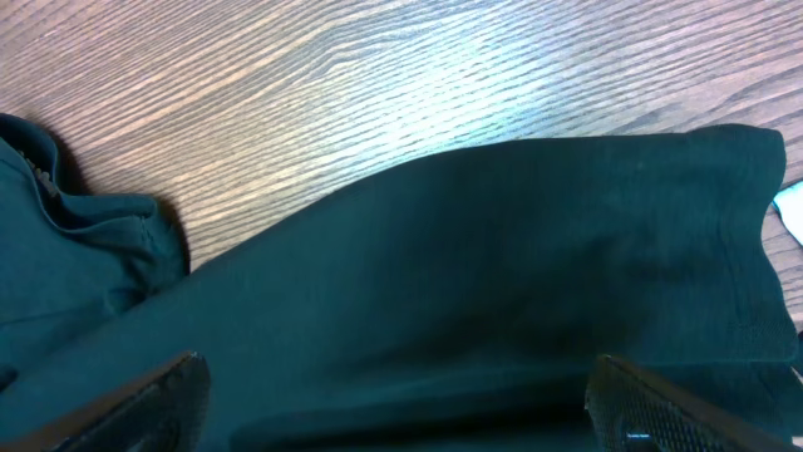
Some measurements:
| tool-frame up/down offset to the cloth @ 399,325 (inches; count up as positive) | -3 |
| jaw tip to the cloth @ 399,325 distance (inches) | 5 |
